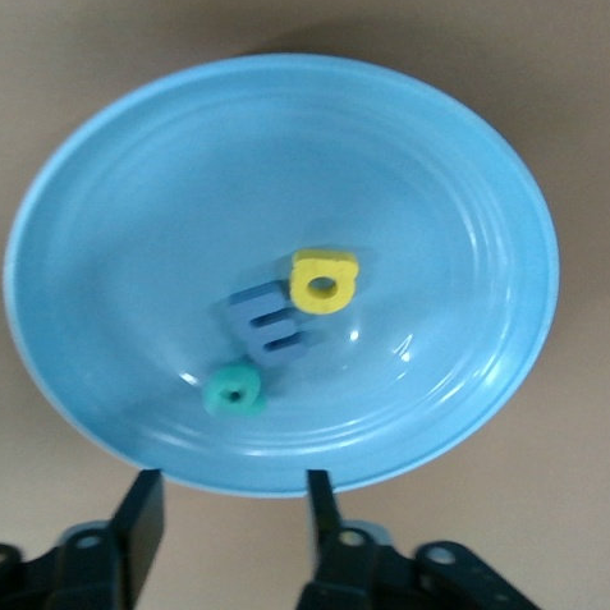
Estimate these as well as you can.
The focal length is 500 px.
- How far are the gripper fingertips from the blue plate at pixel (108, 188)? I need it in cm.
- 11.0 centimetres
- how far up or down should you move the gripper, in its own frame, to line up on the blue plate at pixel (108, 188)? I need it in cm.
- up 10.1 centimetres
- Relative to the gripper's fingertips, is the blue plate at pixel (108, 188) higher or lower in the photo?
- higher
